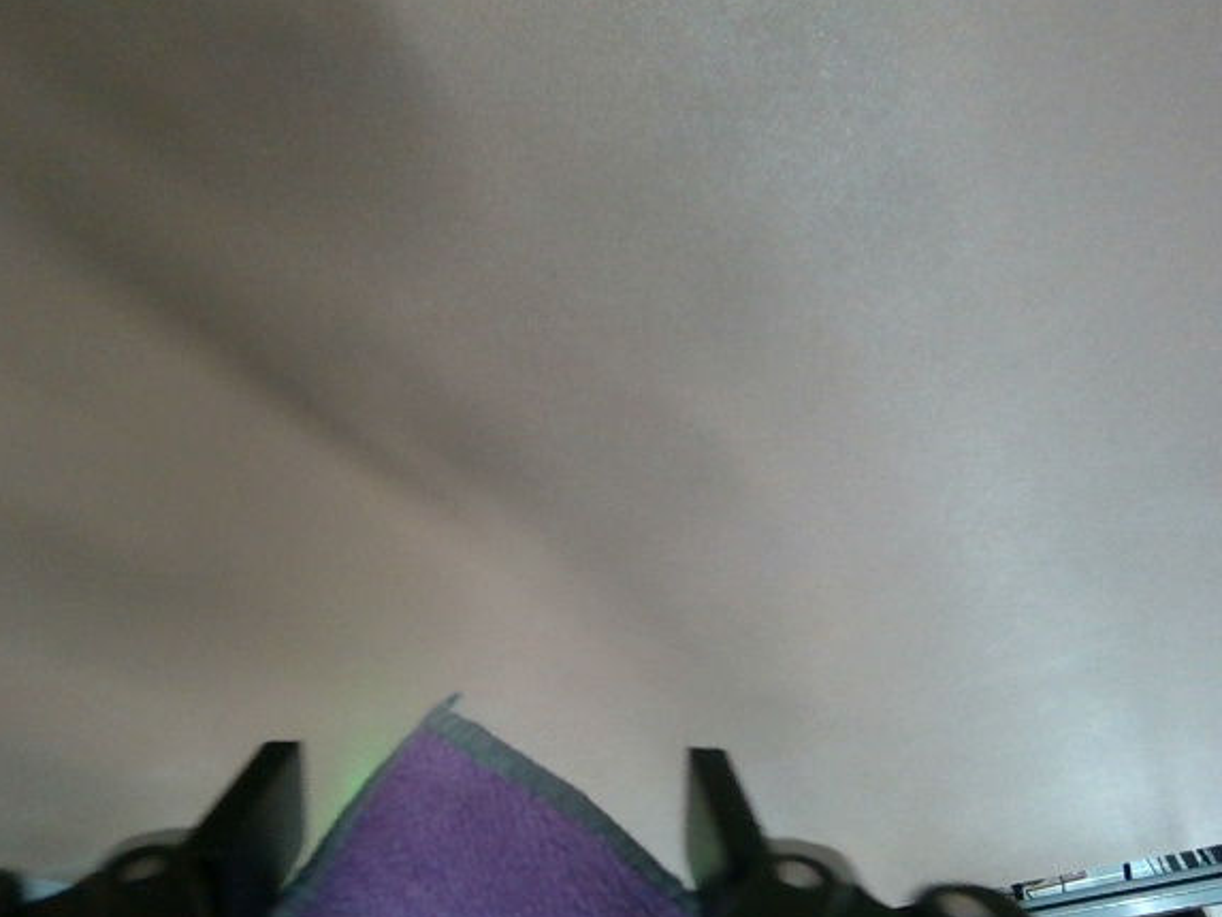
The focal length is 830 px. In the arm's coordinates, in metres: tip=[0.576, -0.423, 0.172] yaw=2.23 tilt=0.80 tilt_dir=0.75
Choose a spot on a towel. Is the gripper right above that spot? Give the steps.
Towel: pixel (470, 875)
Going straight down, the gripper lands at: (494, 807)
Error right in the picture ≈ -0.005 m
Error up in the picture ≈ 0.005 m (measured parallel to the ground, though from here the point appears below the landing spot)
Picture right, in the arm's axes = (cos(yaw), sin(yaw)) = (cos(2.23), sin(2.23)) = (-0.612, 0.790)
Picture up, in the arm's axes = (-sin(yaw), cos(yaw)) = (-0.790, -0.612)
Move = error right * picture right + error up * picture up = -0.005 * (-0.612, 0.790) + 0.005 * (-0.790, -0.612) = (-0.001, -0.007) m
Target = tip + move = (0.576, -0.423) + (-0.001, -0.007) = (0.575, -0.430) m
Length of the move = sqrt((-0.001)^2 + (-0.007)^2) = 0.007 m
Lined up (within 0.02 m)? 0.007 < 0.02, so yes
